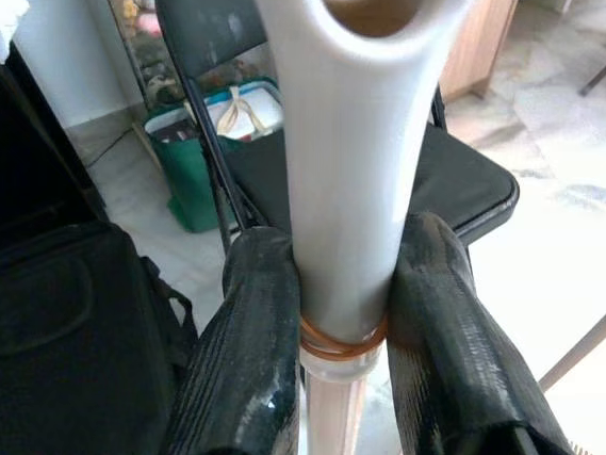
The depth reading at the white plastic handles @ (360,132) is six centimetres.
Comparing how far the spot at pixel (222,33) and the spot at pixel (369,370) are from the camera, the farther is the spot at pixel (222,33).
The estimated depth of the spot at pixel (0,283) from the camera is seventy-nine centimetres.
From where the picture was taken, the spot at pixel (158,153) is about one hundred two centimetres away.
